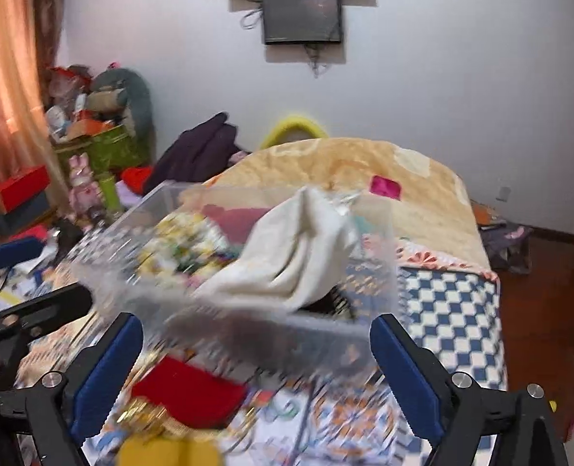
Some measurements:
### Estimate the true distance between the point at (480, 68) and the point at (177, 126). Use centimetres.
180.5 cm

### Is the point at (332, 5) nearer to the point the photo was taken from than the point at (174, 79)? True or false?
True

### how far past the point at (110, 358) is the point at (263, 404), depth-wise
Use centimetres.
11.7 cm

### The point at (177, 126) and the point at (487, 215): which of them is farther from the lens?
The point at (177, 126)

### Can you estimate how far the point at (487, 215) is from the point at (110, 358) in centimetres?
163.5 cm

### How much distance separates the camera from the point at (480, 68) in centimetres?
113.6 cm

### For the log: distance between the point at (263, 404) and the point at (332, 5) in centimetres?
153.7 cm

